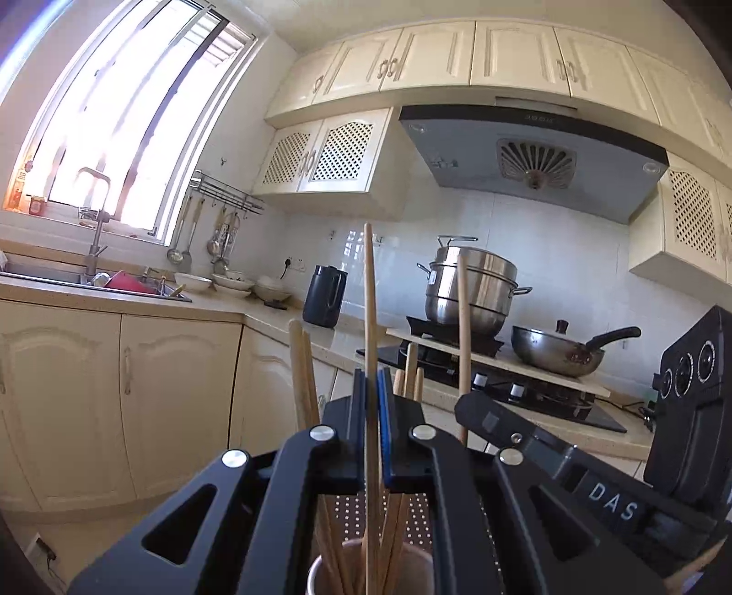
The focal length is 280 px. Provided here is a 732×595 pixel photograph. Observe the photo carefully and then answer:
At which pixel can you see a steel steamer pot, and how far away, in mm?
[476, 289], 762 mm

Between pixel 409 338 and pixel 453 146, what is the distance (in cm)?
68.4

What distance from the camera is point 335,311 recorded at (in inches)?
43.09

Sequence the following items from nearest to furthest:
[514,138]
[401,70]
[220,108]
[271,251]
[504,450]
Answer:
[504,450], [514,138], [401,70], [220,108], [271,251]

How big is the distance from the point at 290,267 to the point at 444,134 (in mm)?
1148

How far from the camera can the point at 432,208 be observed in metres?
1.229

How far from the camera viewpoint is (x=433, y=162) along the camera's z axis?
1.015 meters

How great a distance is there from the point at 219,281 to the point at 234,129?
80.8 cm

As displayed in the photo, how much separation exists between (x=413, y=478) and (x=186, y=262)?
4.630 ft

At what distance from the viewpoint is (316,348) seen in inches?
28.77

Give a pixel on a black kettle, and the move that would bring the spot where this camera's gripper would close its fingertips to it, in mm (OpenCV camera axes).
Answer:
(325,295), offset (-161, -74, 935)

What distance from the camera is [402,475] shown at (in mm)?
67

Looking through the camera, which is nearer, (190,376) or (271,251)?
(190,376)

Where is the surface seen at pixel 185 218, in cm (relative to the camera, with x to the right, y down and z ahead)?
(-86.7, -41.5, 108.7)

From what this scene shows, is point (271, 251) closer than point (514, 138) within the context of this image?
No

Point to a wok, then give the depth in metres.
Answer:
(558, 350), 0.595 metres

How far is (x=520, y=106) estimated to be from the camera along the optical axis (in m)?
0.692

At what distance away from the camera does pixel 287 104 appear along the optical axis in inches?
46.48

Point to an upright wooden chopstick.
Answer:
[369,293]

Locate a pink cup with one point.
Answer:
(320, 575)

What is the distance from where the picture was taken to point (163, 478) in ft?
2.104

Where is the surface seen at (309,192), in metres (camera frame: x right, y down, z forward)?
(-0.258, -0.508, 1.168)
